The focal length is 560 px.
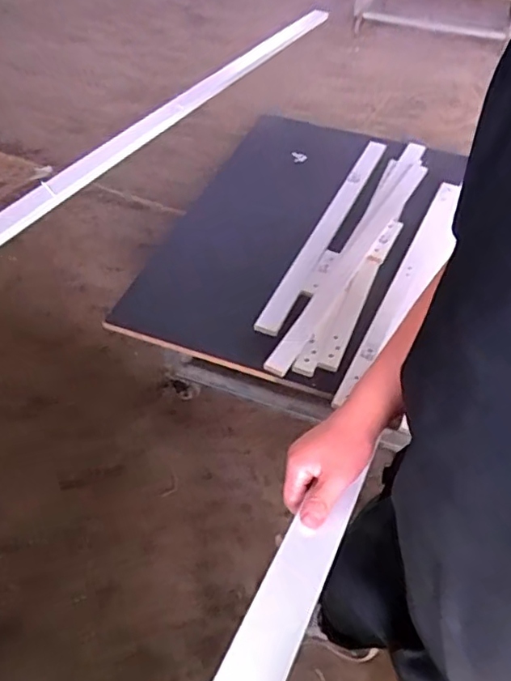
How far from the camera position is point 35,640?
4.409ft

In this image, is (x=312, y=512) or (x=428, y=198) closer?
(x=312, y=512)

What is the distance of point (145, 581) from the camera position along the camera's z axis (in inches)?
57.87

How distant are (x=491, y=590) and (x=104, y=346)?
6.193ft

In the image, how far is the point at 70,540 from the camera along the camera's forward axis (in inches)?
59.92

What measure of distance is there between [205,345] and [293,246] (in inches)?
19.40

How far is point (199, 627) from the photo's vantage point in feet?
4.564

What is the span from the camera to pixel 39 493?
1678mm

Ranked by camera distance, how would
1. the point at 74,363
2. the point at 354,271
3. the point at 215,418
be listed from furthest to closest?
1. the point at 74,363
2. the point at 215,418
3. the point at 354,271

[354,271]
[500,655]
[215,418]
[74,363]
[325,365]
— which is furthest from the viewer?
[74,363]

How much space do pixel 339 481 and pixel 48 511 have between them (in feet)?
4.505

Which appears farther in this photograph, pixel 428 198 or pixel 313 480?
pixel 428 198

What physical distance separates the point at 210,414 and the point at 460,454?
1.512 m

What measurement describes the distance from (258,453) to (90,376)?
2.333ft

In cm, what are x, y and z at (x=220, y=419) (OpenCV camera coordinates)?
(-11.3, 25.5, 179.0)

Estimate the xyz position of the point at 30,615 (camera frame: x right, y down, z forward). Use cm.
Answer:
(-56.3, 68.5, 138.5)

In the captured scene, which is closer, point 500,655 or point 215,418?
point 500,655

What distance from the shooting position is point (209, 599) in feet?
4.729

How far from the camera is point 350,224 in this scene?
1.762 metres

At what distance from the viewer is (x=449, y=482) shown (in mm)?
335

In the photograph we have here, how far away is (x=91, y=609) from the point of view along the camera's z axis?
1408 mm

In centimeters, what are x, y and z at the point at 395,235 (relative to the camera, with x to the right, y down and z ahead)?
(43.0, -32.2, 171.9)

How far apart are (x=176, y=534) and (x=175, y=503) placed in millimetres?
94
